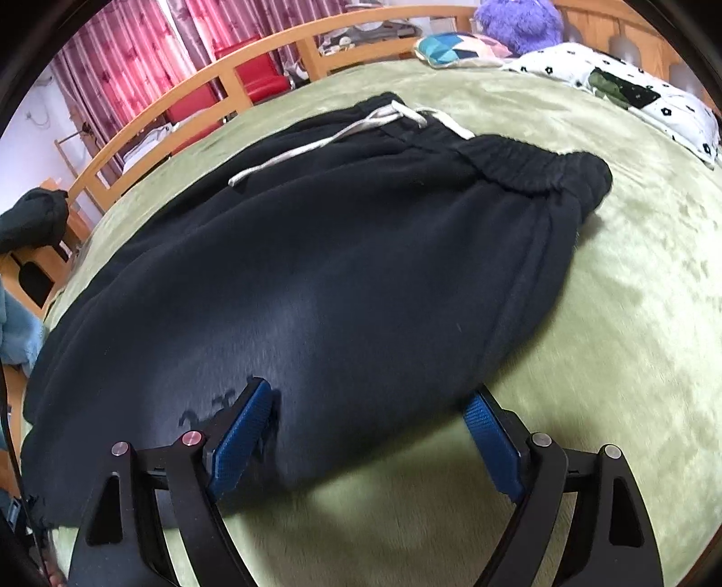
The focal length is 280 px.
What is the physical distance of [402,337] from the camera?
0.359 ft

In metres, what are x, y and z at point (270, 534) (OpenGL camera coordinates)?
(-0.042, -0.099, -0.086)

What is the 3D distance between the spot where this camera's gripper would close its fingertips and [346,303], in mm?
40

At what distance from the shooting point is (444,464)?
0.301 ft

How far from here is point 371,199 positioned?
16.3cm

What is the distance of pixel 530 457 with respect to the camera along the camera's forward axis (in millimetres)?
63

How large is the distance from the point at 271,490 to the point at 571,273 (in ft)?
0.602

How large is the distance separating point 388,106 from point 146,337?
0.317 meters

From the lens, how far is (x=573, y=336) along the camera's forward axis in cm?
10.3

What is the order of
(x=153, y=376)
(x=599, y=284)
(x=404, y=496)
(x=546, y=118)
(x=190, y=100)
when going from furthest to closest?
(x=190, y=100) > (x=546, y=118) > (x=153, y=376) > (x=599, y=284) > (x=404, y=496)

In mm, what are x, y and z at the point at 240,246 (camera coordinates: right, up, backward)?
(-80, 39, -160)

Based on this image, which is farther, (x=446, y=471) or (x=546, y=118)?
(x=546, y=118)

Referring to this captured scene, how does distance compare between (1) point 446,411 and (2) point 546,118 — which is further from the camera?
(2) point 546,118

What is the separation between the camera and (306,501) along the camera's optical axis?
9.4 centimetres

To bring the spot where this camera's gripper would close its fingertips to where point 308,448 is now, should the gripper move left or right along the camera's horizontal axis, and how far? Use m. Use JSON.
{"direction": "left", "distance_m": 0.023}

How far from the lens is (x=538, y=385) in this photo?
98 millimetres

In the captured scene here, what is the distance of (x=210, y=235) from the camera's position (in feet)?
0.530

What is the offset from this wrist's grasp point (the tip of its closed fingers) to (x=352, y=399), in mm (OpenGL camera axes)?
(-6, 2, 29)

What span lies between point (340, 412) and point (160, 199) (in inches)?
25.06

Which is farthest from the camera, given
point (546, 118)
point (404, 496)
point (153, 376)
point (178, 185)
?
point (178, 185)

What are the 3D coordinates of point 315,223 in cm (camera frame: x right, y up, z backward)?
(-3.1, 5.1, -16.2)

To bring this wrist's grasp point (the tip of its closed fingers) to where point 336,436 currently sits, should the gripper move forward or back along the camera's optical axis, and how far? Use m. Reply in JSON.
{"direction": "back", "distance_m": 0.032}

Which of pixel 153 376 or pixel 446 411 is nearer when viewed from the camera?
pixel 446 411

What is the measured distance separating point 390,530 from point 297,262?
143mm

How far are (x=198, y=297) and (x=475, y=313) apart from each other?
6.41 inches

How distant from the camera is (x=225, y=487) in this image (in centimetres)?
6.0

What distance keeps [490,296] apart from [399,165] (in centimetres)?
11.6
